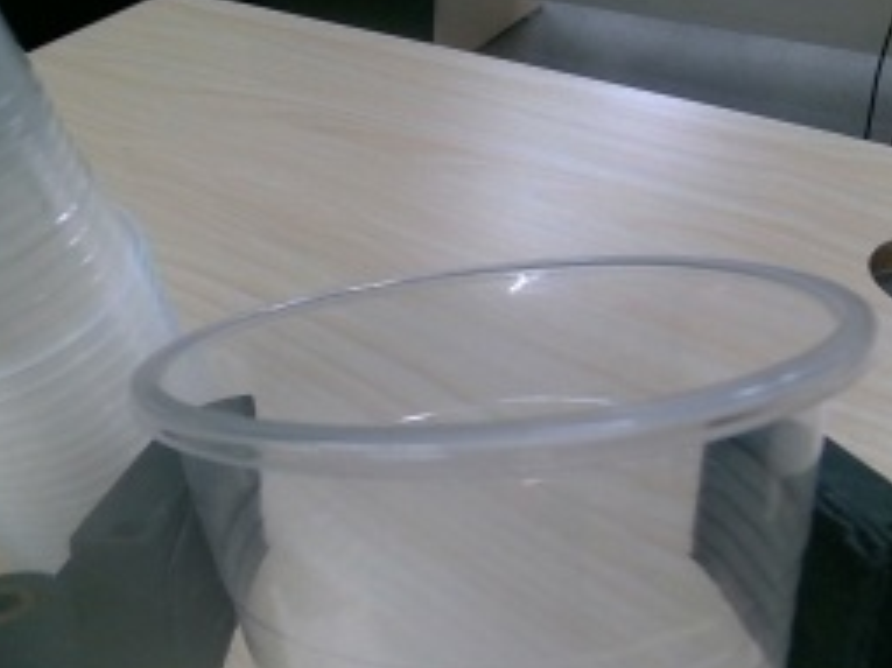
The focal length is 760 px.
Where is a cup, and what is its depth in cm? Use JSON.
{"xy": [501, 449], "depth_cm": 5.9}
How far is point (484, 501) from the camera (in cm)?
6.1
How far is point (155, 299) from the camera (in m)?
0.182
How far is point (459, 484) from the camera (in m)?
0.060
